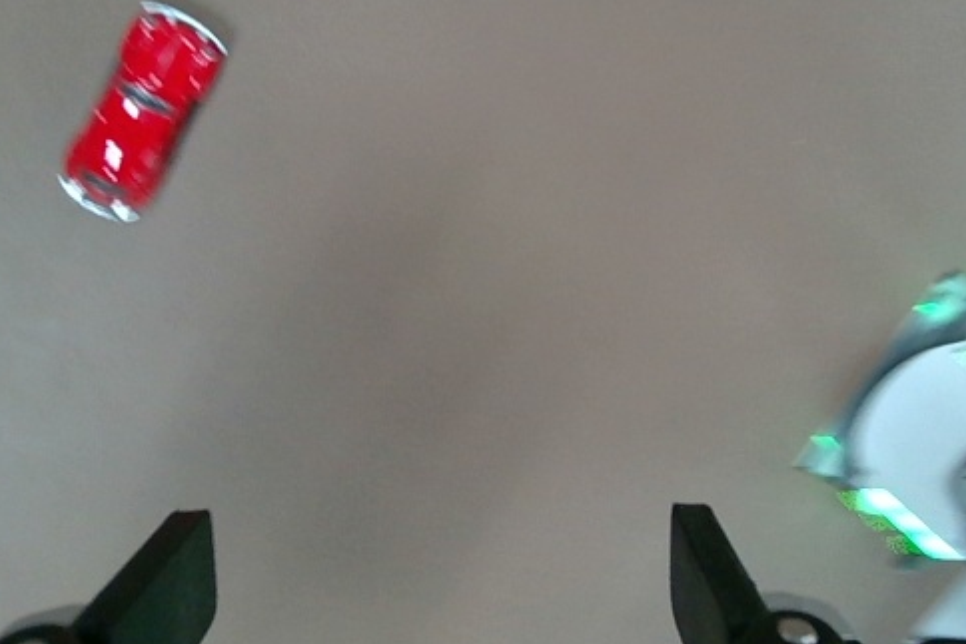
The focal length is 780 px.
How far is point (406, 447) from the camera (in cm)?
53.2
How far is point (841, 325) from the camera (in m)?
0.582
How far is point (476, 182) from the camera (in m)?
0.473
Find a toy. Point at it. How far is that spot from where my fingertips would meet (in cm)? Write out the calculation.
Where the fingertips would meet: pixel (446, 522), depth: about 16.4 cm
Toy: pixel (146, 110), depth: about 39.2 cm
Ahead = object depth - fingertip depth = 39.2 - 16.4 = 22.8 cm
Right of the fingertips: about -16.7 cm
Down from the fingertips: about -12.3 cm
Straight-line distance = sqrt(ahead^2 + right^2 + down^2) = sqrt(22.8^2 + (-16.7)^2 + (-12.3)^2) = 30.8 cm
